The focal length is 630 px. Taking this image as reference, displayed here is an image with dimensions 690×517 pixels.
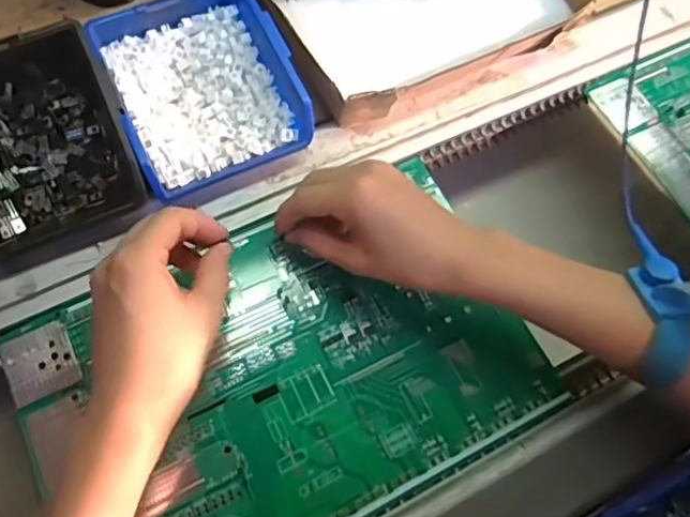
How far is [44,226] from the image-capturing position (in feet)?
1.26

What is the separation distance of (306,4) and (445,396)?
0.29 meters

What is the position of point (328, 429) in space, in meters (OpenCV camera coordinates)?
(-0.013, 0.099, 0.398)

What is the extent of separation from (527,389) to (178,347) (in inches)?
9.11

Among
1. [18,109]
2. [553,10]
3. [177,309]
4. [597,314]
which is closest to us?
[177,309]

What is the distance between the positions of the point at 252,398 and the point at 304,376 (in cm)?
3.5

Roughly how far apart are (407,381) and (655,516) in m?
0.18

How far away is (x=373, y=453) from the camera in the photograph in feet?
1.30

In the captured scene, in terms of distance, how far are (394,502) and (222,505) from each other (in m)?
0.10

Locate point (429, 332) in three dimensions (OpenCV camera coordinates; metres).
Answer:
(0.051, 0.044, 0.427)

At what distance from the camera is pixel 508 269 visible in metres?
0.36

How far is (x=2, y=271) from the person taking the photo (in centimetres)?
37.6

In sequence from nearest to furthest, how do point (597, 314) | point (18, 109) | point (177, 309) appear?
1. point (177, 309)
2. point (597, 314)
3. point (18, 109)

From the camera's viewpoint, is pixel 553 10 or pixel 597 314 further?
pixel 553 10

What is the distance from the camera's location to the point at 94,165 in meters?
0.40

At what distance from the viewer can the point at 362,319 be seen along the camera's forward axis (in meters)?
0.42

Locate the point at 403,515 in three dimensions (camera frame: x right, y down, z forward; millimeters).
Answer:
(28, 139, 383)

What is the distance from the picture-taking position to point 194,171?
402 mm

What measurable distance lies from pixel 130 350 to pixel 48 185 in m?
0.17

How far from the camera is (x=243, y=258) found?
0.42 m

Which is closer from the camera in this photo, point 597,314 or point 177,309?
point 177,309

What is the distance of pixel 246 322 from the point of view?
0.41 metres
